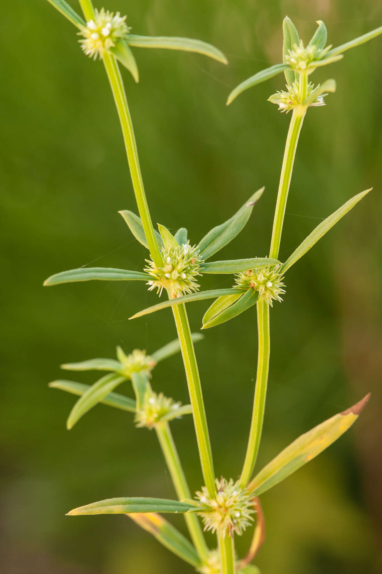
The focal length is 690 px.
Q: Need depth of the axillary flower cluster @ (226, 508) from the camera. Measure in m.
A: Depth: 0.126 metres.
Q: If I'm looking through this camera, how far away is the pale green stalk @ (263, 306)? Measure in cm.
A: Around 11.8 centimetres.
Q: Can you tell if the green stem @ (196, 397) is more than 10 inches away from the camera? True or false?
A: false
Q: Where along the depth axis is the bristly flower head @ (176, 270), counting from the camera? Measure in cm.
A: About 11.6 centimetres from the camera.
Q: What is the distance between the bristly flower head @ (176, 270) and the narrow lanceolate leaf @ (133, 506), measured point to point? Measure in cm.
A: About 3.9 centimetres.
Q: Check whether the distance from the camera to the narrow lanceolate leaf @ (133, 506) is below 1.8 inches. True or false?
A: false
